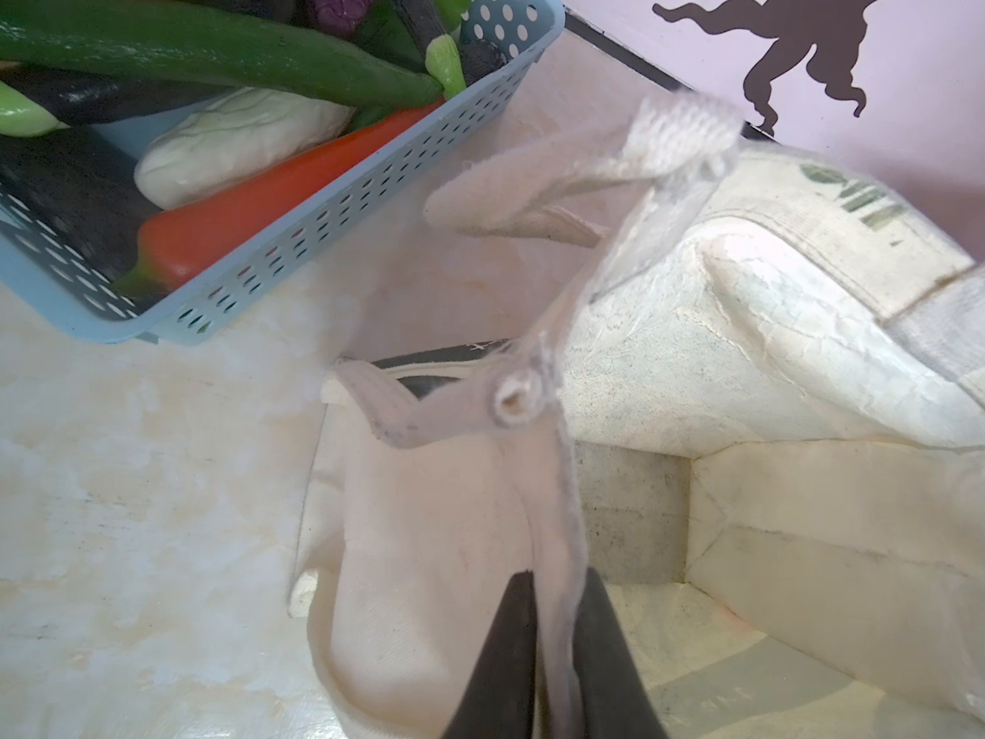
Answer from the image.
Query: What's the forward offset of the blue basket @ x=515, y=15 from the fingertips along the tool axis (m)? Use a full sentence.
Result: The blue basket @ x=515, y=15 lies ahead of the gripper tips, along the gripper axis, by 0.286 metres.
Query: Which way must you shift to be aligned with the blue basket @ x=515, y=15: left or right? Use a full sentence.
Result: From the hand's current position, the blue basket @ x=515, y=15 is to the left.
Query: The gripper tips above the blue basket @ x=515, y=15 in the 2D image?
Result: No.
